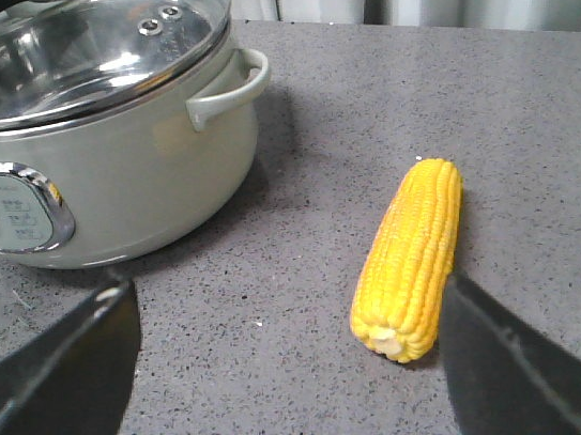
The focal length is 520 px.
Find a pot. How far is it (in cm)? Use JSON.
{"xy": [101, 122], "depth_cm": 30.6}
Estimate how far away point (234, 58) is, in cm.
37.2
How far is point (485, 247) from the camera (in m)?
0.368
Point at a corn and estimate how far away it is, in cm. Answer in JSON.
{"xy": [408, 266], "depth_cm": 30.4}
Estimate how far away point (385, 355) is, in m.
0.314
